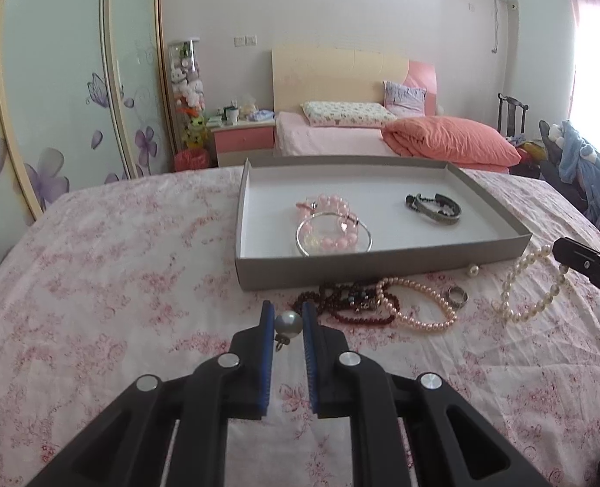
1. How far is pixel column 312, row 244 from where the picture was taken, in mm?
about 247 millimetres
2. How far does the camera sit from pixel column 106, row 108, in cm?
about 97.0 centimetres
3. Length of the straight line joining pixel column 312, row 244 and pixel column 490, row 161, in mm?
about 1353 millimetres
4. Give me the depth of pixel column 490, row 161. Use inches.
about 42.3 inches
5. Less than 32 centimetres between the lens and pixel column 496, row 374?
yep
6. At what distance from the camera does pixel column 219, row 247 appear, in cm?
about 25.5 centimetres
